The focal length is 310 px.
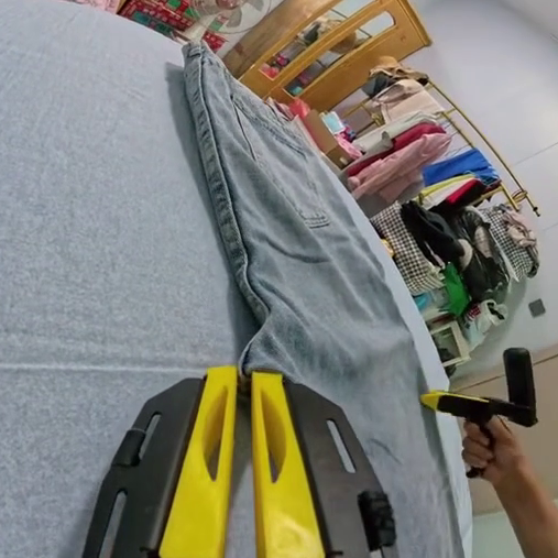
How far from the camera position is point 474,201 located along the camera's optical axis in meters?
1.796

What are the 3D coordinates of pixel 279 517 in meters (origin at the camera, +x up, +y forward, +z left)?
(-0.054, 0.057, -0.002)

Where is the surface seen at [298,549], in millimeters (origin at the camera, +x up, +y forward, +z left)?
(-57, 49, -6)

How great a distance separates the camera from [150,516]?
5.2 cm

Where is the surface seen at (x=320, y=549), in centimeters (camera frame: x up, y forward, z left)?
(-5.7, 5.0, -1.1)

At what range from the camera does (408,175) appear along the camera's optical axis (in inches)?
80.27

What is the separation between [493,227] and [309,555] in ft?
6.828

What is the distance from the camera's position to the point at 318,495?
64mm

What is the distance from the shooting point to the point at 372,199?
7.119ft

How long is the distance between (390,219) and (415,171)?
0.715m

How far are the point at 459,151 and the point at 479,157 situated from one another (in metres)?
0.207

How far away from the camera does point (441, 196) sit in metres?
1.713

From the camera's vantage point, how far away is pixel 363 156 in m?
2.112

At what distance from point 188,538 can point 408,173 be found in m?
2.316

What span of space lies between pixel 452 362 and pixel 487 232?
801 mm

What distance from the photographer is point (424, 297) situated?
1.712 metres

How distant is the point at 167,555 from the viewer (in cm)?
4.4
